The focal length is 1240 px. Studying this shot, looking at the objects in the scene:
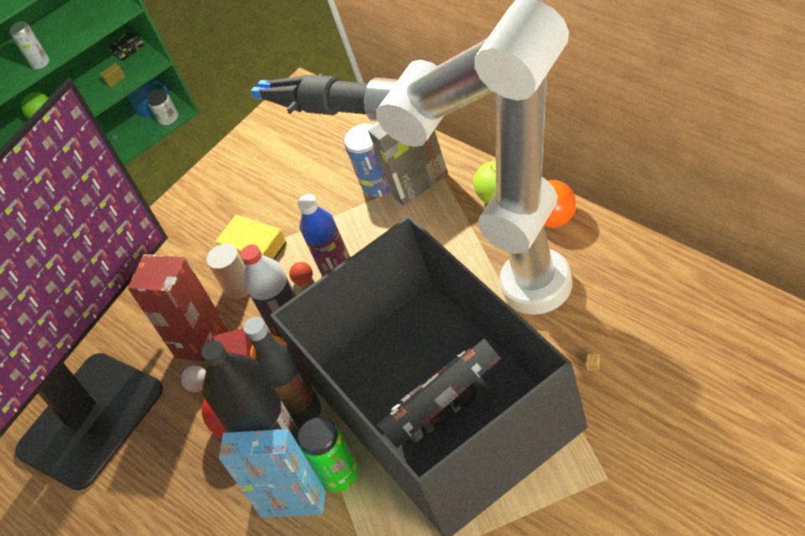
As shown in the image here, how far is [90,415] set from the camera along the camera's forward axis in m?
2.009

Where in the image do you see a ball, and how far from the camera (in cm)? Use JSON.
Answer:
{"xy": [193, 378], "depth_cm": 196.8}

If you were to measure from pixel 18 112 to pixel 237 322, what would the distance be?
186.8 centimetres

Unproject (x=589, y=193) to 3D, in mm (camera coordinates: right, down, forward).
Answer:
(347, -138, 2315)

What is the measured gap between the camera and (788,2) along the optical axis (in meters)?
1.617

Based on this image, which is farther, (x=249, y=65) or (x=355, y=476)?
(x=249, y=65)

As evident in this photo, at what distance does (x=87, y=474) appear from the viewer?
1.938 meters

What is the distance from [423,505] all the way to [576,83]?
0.783 meters

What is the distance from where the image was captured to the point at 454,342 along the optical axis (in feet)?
6.335

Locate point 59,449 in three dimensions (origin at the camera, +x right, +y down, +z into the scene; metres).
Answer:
(-0.546, 0.289, 1.982)

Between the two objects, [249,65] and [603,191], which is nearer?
[603,191]

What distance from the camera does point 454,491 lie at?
1.665 m

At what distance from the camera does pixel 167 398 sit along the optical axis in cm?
200.6

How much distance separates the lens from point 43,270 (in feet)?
5.989

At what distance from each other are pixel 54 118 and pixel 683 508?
102.5 centimetres

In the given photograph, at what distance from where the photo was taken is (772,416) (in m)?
1.727

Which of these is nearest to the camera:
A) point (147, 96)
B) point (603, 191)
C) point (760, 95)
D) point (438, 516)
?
point (438, 516)

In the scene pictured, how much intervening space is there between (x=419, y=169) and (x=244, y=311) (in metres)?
0.380

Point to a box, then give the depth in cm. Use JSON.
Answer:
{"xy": [272, 472], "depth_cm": 171.3}
